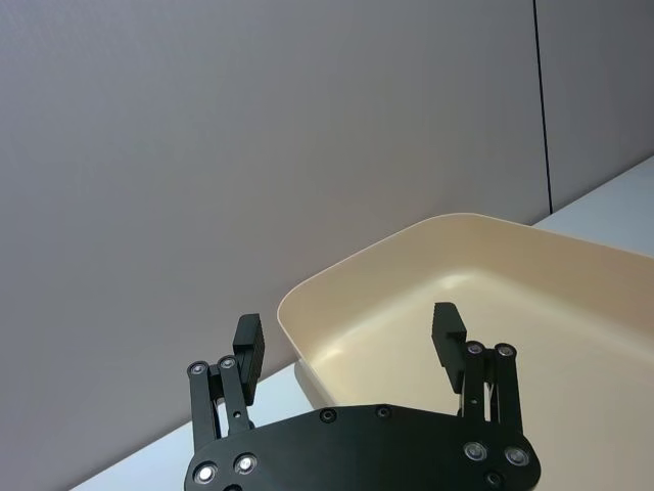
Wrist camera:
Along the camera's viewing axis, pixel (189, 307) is 0.368 m out.
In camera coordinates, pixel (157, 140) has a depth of 0.320 m.
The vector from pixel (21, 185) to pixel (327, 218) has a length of 0.252 m.
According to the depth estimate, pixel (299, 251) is 0.405 m from the camera.
